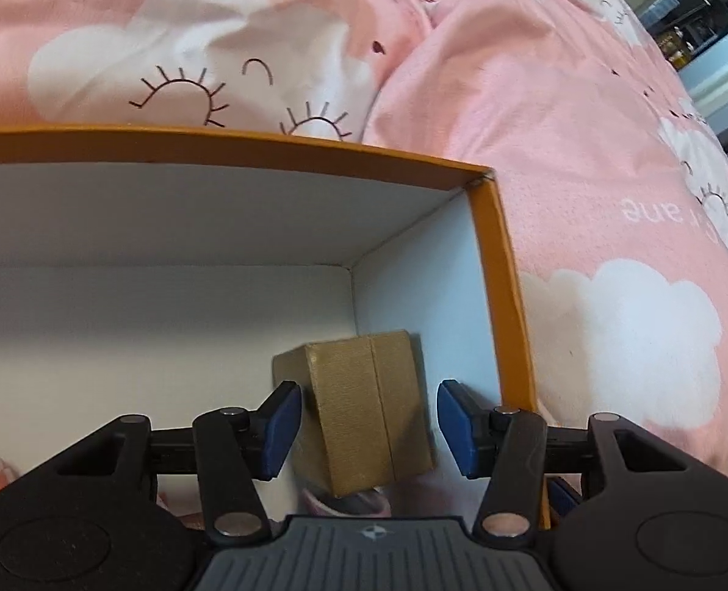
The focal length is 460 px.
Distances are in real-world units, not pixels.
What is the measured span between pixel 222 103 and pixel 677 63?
391.9 cm

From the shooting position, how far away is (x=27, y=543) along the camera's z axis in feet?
0.153

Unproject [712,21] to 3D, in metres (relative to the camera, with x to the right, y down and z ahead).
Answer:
(3.220, -2.527, 2.686)

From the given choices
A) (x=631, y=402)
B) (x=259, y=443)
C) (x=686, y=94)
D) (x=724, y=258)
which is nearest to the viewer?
(x=259, y=443)

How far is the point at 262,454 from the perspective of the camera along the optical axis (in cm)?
9.8

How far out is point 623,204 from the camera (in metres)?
0.243

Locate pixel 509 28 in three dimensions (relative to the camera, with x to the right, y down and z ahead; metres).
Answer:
(0.123, -0.226, 0.324)

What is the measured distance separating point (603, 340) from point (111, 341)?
0.234 metres

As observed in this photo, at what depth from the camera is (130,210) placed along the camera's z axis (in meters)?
0.137

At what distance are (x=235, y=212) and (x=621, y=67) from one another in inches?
24.91

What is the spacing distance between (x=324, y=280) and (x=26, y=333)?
0.151 m

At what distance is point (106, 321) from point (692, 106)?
990mm

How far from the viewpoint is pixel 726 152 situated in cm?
143.1

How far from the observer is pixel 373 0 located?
12.79 inches

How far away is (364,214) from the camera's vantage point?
172 millimetres

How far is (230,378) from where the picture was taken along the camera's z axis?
7.94 inches

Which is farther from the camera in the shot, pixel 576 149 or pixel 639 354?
pixel 576 149

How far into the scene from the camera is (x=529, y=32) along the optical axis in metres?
0.340

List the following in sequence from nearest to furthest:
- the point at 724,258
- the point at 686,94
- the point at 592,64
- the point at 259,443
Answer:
the point at 259,443, the point at 724,258, the point at 592,64, the point at 686,94

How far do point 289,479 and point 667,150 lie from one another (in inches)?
14.63

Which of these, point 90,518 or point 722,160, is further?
point 722,160

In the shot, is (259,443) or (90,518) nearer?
(90,518)

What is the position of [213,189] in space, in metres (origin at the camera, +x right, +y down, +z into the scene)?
(-0.047, -0.033, 0.134)
